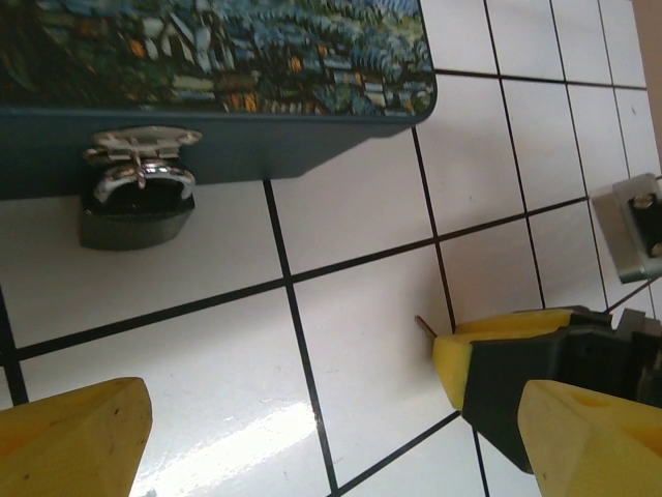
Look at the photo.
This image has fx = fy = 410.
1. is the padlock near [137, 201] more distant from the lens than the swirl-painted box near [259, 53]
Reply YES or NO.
YES
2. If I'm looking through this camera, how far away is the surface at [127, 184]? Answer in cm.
11.2 cm
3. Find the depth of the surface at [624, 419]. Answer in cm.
7.1 cm
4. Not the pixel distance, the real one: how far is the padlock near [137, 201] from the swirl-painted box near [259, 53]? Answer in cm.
5.6 cm
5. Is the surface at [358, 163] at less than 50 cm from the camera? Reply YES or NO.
YES
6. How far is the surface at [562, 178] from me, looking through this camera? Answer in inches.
12.9 in
